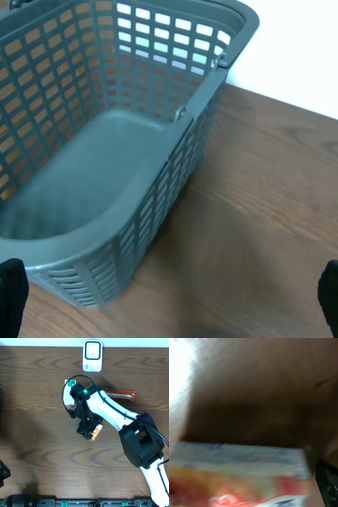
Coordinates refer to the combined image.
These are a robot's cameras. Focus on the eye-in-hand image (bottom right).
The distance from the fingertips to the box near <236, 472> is 0.02 meters.
